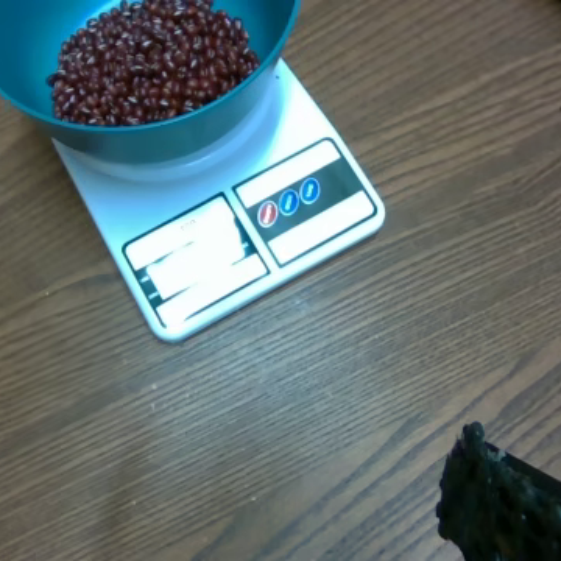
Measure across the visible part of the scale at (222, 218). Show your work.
Physical span ≈ 15.1 cm
Opposite edges: (108, 246), (332, 126)
Apparent span = √((332 − 108)² + (246 − 126)²) = 254 px
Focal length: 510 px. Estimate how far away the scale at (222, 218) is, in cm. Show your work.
Depth = focal length × physical span / apparent span = 510 × 15.1 / 254 = 30.3 cm
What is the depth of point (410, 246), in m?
0.301
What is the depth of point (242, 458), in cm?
27.2
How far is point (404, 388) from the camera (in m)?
0.277
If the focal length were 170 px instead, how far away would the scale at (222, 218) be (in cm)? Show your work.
Depth = focal length × physical span / apparent span = 170 × 15.1 / 254 = 10.1 cm
